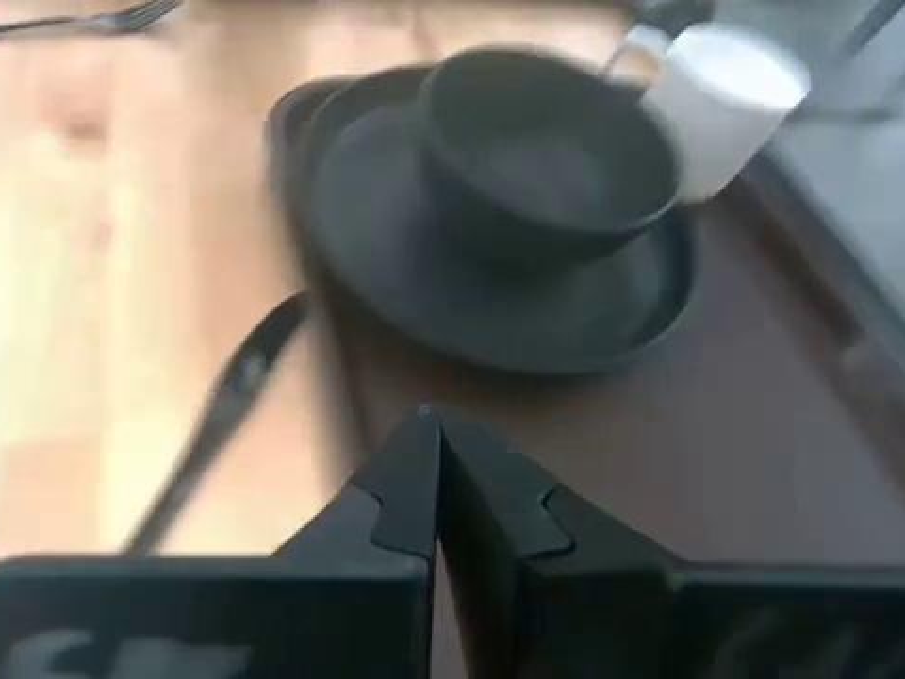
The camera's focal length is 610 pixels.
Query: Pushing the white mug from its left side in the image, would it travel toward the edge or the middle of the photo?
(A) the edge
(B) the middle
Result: A
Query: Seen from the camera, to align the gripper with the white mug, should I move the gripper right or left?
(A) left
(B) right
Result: B
